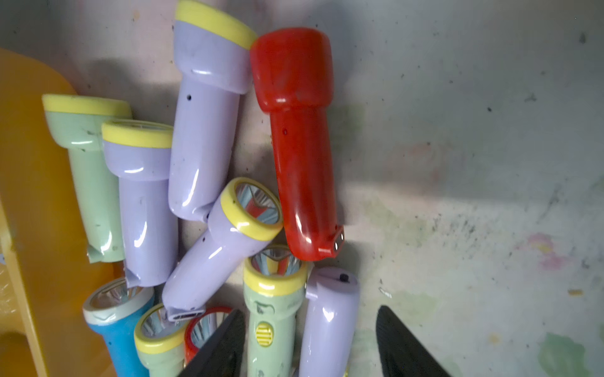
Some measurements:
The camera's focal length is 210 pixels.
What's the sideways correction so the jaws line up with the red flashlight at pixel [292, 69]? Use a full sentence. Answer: The lateral move that lines the hand up with the red flashlight at pixel [292, 69] is 0.007 meters to the left.
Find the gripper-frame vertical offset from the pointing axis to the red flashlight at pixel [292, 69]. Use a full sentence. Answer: Seen from the wrist camera, the red flashlight at pixel [292, 69] sits off the gripper axis vertically, at 0.093 meters up.
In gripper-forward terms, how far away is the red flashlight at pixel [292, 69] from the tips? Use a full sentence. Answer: In the pointing direction, the distance still to close between the jaws and the red flashlight at pixel [292, 69] is 0.062 meters.
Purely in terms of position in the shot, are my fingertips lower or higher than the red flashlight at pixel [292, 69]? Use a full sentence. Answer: The fingertips are lower in the shot.
